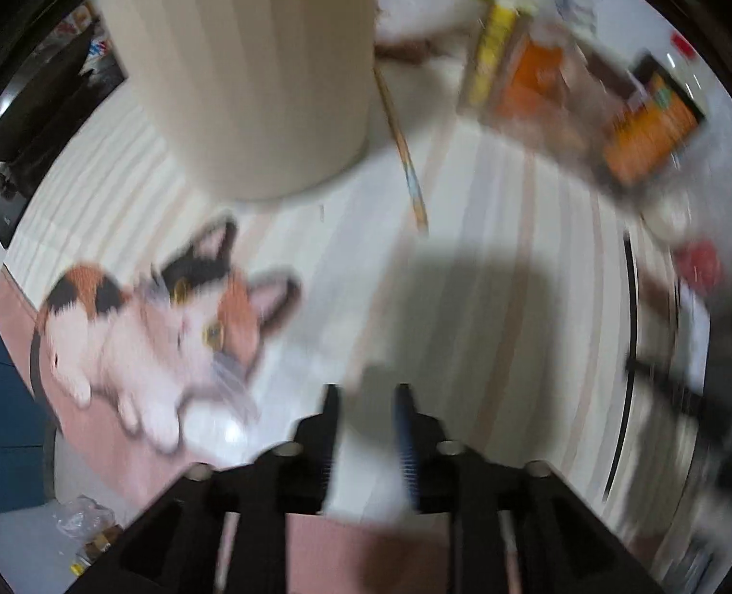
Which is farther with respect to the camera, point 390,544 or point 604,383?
point 604,383

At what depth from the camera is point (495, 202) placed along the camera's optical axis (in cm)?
22.3

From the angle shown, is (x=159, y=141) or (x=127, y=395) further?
(x=159, y=141)

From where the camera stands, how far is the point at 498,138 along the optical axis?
0.800ft

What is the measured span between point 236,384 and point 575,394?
0.821ft

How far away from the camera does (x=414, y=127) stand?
243 mm

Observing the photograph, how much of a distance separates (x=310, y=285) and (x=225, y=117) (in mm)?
118

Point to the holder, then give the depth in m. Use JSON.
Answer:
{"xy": [256, 86], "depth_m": 0.094}

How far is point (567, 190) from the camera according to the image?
0.24 m

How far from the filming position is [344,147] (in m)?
0.17

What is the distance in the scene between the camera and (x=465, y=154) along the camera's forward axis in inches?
9.36

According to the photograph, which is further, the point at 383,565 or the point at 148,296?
the point at 148,296

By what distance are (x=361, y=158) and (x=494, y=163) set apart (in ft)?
0.41

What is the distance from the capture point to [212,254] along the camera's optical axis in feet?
0.63

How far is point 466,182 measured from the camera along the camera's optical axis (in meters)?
0.23

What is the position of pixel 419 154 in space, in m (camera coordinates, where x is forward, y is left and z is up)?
(0.232, -0.046, 0.124)

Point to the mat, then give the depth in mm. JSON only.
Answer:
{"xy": [458, 182], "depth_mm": 226}

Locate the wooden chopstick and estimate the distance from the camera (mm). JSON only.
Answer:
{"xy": [403, 148], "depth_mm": 233}

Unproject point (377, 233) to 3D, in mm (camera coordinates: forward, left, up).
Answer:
(206, -8, 45)

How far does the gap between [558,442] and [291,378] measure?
0.20m
